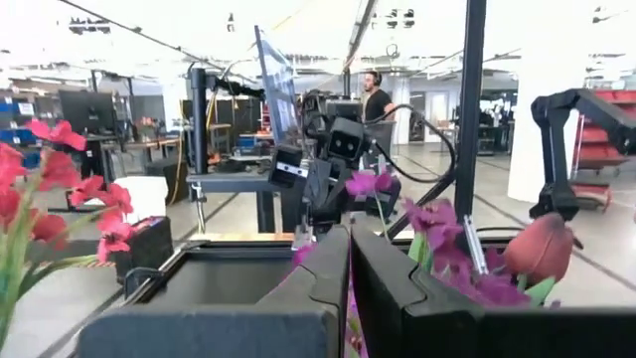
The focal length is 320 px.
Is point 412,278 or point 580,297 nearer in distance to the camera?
point 412,278

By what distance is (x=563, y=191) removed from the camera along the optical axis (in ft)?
2.572

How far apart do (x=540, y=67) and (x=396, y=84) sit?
1.882 meters

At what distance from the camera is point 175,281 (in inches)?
28.46

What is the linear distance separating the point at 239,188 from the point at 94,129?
11.376 feet

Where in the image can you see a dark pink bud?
(542, 244)

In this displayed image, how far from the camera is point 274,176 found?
0.478 m

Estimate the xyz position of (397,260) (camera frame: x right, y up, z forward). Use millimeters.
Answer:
(18, -19, 77)

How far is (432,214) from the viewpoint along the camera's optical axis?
203 millimetres

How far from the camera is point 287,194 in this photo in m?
1.228

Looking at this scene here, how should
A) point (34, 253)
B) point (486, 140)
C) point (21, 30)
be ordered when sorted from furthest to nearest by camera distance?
point (486, 140)
point (21, 30)
point (34, 253)

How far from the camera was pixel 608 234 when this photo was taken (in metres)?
3.155

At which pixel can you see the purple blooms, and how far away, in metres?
(437, 224), 0.197 metres

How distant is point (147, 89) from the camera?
15.533 ft

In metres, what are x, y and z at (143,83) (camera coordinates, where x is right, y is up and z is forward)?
(-2.612, 1.458, 4.703)

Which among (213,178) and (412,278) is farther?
(213,178)

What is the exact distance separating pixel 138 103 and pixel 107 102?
98.4 centimetres

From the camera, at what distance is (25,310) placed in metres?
2.026

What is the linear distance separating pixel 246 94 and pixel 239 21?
11.817 ft
